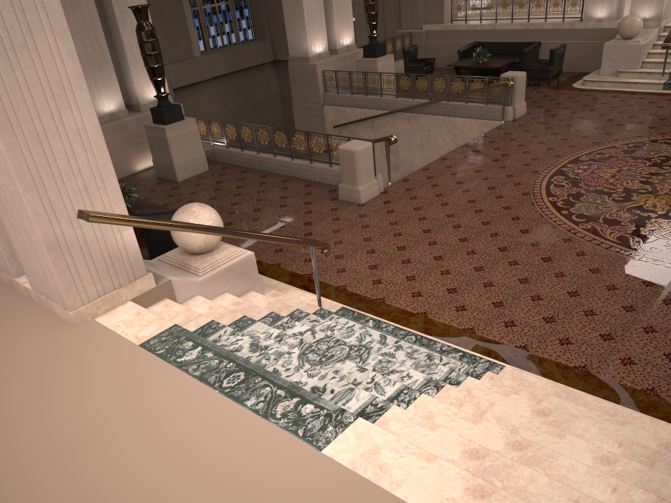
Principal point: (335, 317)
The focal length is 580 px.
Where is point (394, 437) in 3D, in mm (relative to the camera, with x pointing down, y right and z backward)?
(650, 321, -3122)

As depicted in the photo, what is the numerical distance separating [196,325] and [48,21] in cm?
229

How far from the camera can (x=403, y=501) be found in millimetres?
2763

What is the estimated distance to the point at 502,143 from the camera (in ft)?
33.6

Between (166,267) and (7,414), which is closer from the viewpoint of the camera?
(7,414)

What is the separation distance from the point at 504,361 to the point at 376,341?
121 centimetres

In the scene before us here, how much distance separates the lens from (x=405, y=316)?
5.90m

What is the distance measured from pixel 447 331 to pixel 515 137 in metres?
6.31

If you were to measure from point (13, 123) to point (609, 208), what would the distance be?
6820 millimetres

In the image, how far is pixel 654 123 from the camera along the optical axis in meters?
10.3

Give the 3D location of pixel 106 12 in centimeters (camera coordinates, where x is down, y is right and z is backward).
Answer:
(-552, -414, -1042)

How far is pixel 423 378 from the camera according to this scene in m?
4.12

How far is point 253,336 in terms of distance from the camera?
4584 millimetres

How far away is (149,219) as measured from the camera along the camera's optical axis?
13.2ft

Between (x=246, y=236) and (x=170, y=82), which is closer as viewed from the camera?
(x=246, y=236)

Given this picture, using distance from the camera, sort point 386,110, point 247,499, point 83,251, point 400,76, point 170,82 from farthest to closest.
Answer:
point 170,82, point 400,76, point 386,110, point 83,251, point 247,499

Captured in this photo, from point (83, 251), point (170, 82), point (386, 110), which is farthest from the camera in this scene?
point (170, 82)

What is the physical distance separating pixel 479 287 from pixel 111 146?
773cm

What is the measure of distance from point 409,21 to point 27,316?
51.6 ft

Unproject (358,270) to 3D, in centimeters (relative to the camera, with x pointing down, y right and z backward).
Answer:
(-55, 27, -682)

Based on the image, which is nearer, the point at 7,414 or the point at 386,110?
the point at 7,414

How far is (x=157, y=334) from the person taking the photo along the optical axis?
168 inches

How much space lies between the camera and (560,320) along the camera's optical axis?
218 inches
